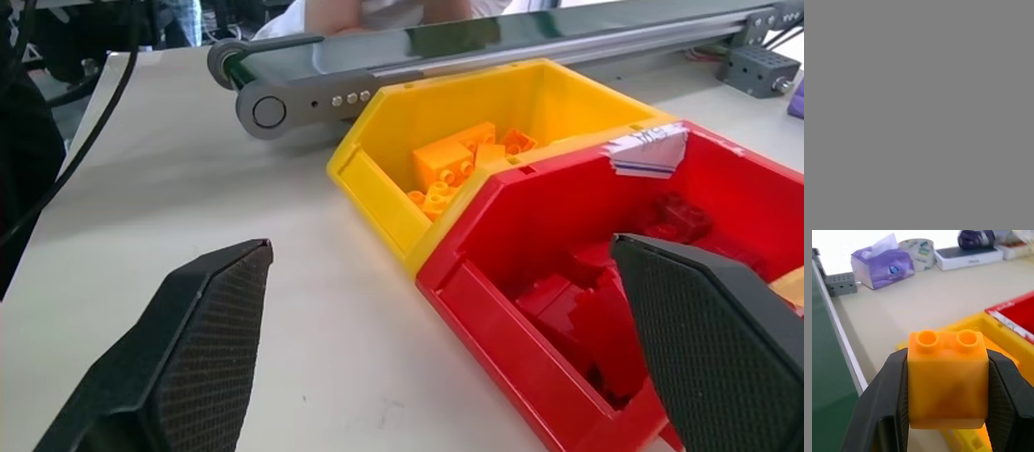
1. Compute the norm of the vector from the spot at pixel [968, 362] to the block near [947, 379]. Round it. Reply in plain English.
The spot at pixel [968, 362] and the block near [947, 379] sit about 1cm from each other.
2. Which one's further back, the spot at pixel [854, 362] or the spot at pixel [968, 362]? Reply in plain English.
As for the spot at pixel [854, 362] and the spot at pixel [968, 362], the farther away is the spot at pixel [854, 362].
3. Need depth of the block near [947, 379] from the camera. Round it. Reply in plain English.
Seen from the camera, the block near [947, 379] lies at a depth of 8cm.
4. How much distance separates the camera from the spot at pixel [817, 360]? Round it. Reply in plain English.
As far as I can tell, the spot at pixel [817, 360] is 21cm from the camera.
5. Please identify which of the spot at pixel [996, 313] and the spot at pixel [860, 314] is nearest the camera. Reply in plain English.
Of the spot at pixel [996, 313] and the spot at pixel [860, 314], the camera is closer to the spot at pixel [996, 313].
